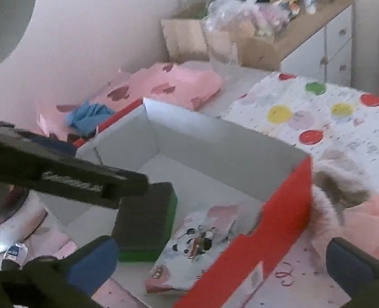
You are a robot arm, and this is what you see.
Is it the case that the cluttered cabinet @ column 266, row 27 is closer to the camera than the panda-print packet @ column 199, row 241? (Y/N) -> N
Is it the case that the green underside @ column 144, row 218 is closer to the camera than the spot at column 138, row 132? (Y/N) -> Y
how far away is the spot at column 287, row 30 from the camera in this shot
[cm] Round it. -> roughly 78 cm
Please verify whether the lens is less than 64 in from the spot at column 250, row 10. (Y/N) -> Y
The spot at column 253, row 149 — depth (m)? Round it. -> roughly 0.37 m
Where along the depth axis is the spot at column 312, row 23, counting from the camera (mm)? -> roughly 815 mm
